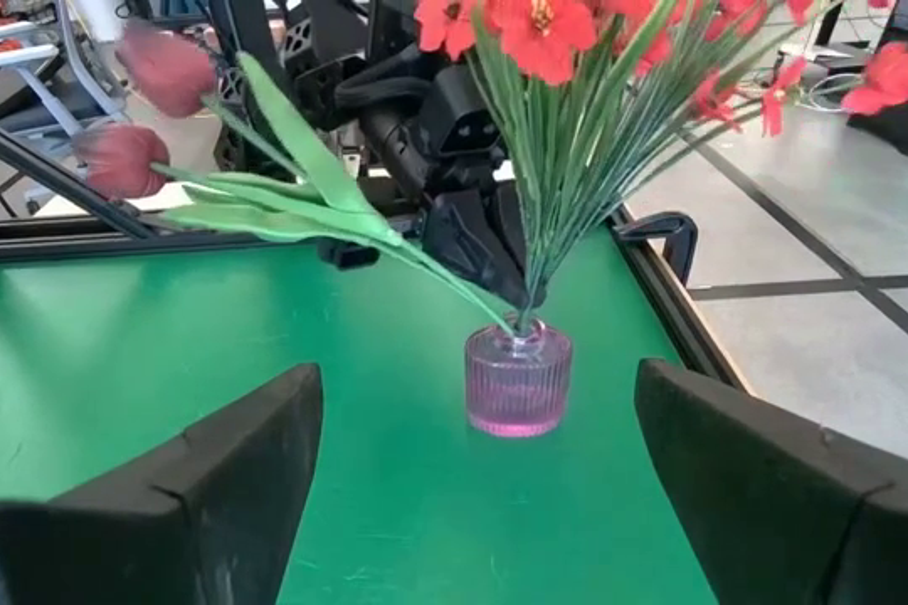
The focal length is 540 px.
camera to the pink vase distance pls
Answer: About 342 millimeters
Find the distance between the dark red tulip stems near (249, 199) and the pink vase near (520, 378).
Answer: About 192 millimeters
Edge to edge, how wide is the pink vase?
Answer: About 68 millimeters
depth from camera for the dark red tulip stems
Answer: About 288 millimeters
